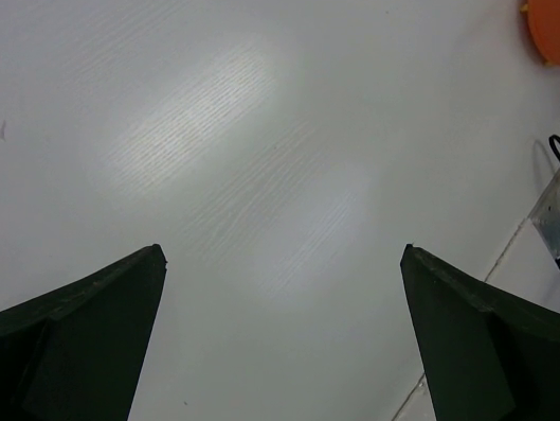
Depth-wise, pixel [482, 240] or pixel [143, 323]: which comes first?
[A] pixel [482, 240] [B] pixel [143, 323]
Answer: B
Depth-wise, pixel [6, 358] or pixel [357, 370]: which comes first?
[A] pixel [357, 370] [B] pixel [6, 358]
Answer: B
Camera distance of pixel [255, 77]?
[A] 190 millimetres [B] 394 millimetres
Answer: B
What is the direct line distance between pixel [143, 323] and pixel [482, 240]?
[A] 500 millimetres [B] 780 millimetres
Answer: A
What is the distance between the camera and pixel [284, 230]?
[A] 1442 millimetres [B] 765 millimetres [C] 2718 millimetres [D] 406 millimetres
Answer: D
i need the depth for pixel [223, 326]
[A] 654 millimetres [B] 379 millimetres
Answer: B
